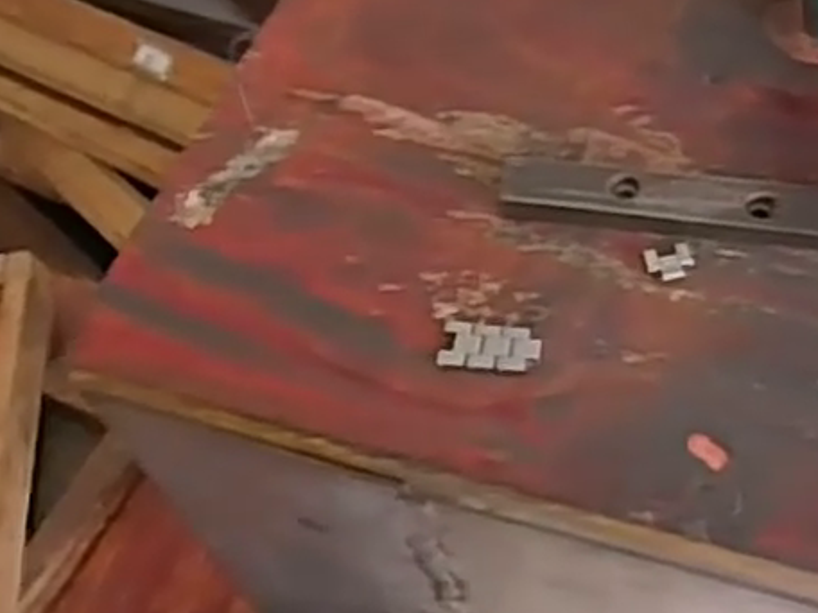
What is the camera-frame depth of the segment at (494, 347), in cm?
29.6
